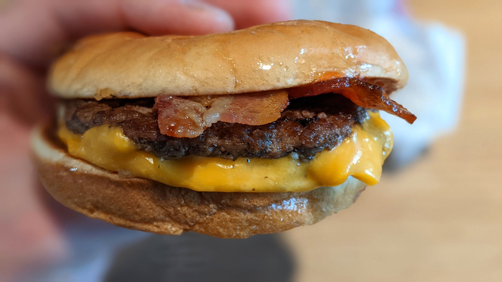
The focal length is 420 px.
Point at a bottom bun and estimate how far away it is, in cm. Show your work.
Pixel: (178, 201)
Opposite edges: (42, 181), (351, 204)
Span in the image = √((351 − 42)² + (204 − 181)²) = 310 px
Real span ≈ 9.2 cm
Depth = focal length × real span ÷ span in the image = 420 × 9.2 ÷ 310 = 12.5 cm
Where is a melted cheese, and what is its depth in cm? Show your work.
Pixel: (241, 169)
Opposite edges: (69, 151), (383, 161)
Span in the image = √((383 − 69)² + (161 − 151)²) = 314 px
Real span ≈ 8.9 cm
Depth = focal length × real span ÷ span in the image = 420 × 8.9 ÷ 314 = 11.9 cm
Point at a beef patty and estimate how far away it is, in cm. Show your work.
Pixel: (227, 138)
Opposite edges: (67, 125), (366, 117)
Span in the image = √((366 − 67)² + (125 − 117)²) = 299 px
Real span ≈ 8.3 cm
Depth = focal length × real span ÷ span in the image = 420 × 8.3 ÷ 299 = 11.7 cm
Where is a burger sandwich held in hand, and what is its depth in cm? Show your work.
Pixel: (220, 126)
Opposite edges: (35, 147), (410, 113)
Span in the image = √((410 − 35)² + (147 − 113)²) = 377 px
Real span ≈ 10.6 cm
Depth = focal length × real span ÷ span in the image = 420 × 10.6 ÷ 377 = 11.8 cm
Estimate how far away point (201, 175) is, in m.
0.12
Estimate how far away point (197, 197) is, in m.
0.12
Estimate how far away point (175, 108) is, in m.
0.11
